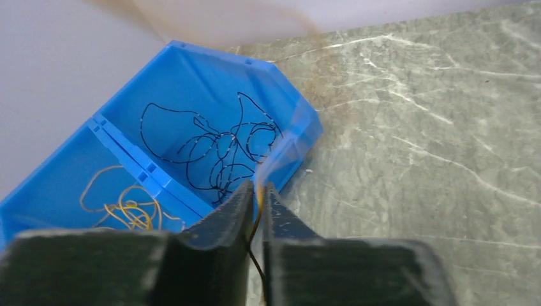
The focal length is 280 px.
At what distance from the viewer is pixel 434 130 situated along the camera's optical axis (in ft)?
0.94

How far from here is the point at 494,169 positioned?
24.5cm

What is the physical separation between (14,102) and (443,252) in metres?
0.59

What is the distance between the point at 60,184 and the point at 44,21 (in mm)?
291

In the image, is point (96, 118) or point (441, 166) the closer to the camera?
point (441, 166)

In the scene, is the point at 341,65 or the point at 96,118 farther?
the point at 341,65

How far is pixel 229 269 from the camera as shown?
0.05 metres

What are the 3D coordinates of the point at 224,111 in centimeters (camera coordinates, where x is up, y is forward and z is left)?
(6.6, 42.2, 7.0)

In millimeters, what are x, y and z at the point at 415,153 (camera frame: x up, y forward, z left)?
(1, 281, -150)

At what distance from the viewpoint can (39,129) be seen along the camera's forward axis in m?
0.44

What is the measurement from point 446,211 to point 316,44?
0.32m

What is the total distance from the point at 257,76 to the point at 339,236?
0.18m

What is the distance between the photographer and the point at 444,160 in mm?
267

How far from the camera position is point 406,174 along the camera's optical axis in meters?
0.27

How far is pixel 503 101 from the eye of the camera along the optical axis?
276 mm

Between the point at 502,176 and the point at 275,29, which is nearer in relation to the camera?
the point at 502,176

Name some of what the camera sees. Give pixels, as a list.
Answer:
- yellow-orange strand (258, 213)

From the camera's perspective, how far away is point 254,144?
365 mm
